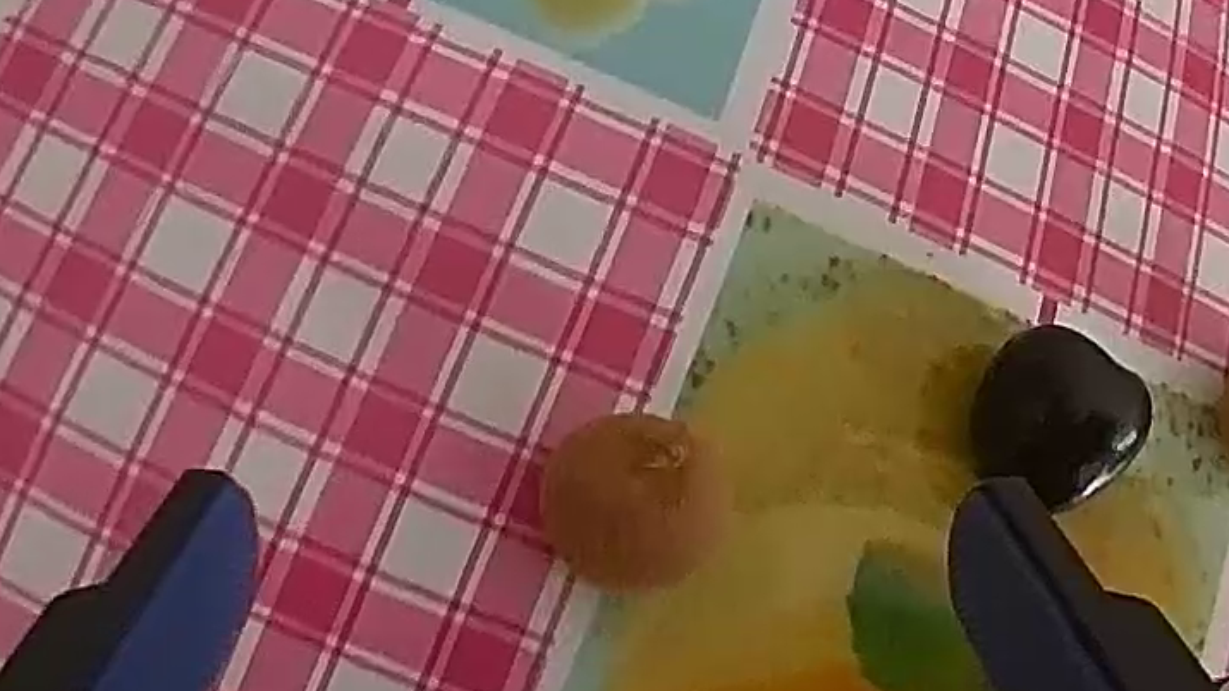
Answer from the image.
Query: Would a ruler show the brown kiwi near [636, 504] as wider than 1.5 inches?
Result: No
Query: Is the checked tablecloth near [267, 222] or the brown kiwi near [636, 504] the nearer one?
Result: The brown kiwi
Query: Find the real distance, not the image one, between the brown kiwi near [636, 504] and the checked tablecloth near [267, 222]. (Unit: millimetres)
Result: ~69 millimetres
